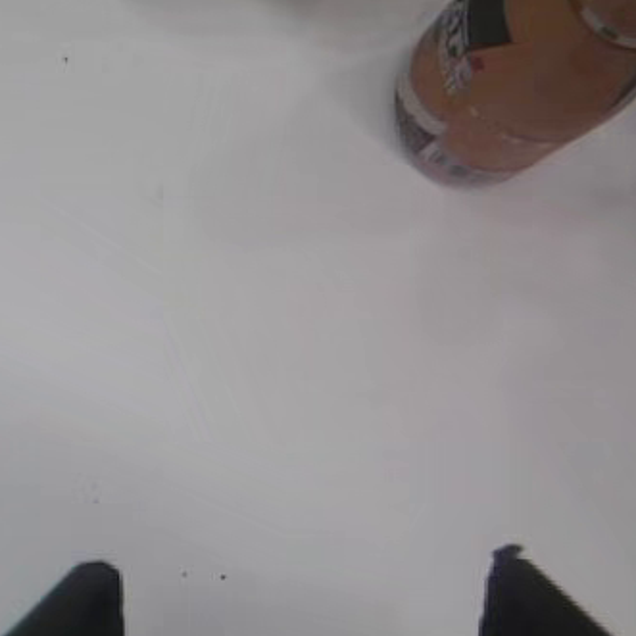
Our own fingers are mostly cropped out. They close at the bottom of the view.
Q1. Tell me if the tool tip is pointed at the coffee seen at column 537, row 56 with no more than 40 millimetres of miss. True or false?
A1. false

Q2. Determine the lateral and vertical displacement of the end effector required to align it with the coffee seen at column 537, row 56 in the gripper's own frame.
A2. right by 61 millimetres; up by 63 millimetres

